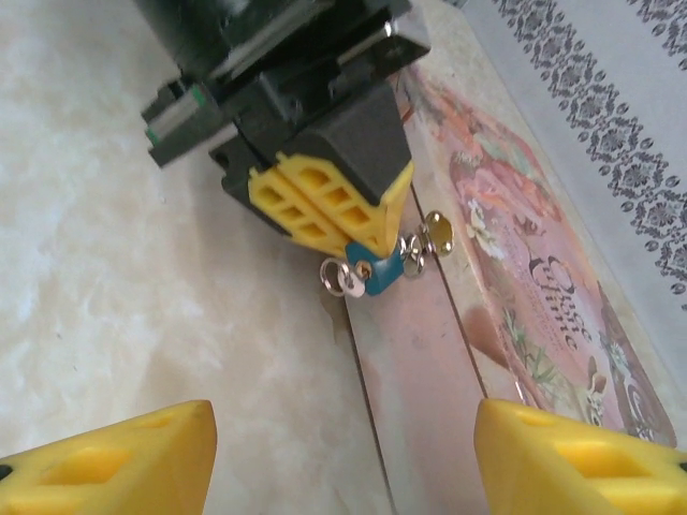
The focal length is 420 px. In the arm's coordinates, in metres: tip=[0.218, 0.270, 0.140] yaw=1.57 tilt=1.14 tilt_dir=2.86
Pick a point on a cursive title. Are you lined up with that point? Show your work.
Cursive title: pixel (561, 291)
Spot straight below the gripper: (190, 487)
Gap right in the picture ≈ 0.179 m
Gap up in the picture ≈ 0.107 m
Picture right, in the arm's axes = (cos(yaw), sin(yaw)) = (cos(1.57), sin(1.57)) = (0.001, 1.000)
Picture up, in the arm's axes = (-sin(yaw), cos(yaw)) = (-1.000, 0.001)
Move = gap right × picture right + gap up × picture up = 0.179 × (0.001, 1.000) + 0.107 × (-1.000, 0.001) = (-0.107, 0.179) m
New position = tip + move = (0.218, 0.270) + (-0.107, 0.179) = (0.111, 0.449) m
Length of the move = √((-0.107)² + 0.179²) = 0.209 m
Lined up (within 0.02 m)? 0.209 ≥ 0.02, so no
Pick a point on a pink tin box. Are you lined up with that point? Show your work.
Pink tin box: pixel (505, 230)
Spot straight below the gripper: (190, 487)
Gap right in the picture ≈ 0.125 m
Gap up in the picture ≈ 0.127 m
Picture right, in the arm's axes = (cos(yaw), sin(yaw)) = (cos(1.57), sin(1.57)) = (0.001, 1.000)
Picture up, in the arm's axes = (-sin(yaw), cos(yaw)) = (-1.000, 0.001)
Move = gap right × picture right + gap up × picture up = 0.125 × (0.001, 1.000) + 0.127 × (-1.000, 0.001) = (-0.127, 0.125) m
New position = tip + move = (0.218, 0.270) + (-0.127, 0.125) = (0.091, 0.395) m
Length of the move = √((-0.127)² + 0.125²) = 0.178 m
Lined up (within 0.02 m)? 0.178 ≥ 0.02, so no
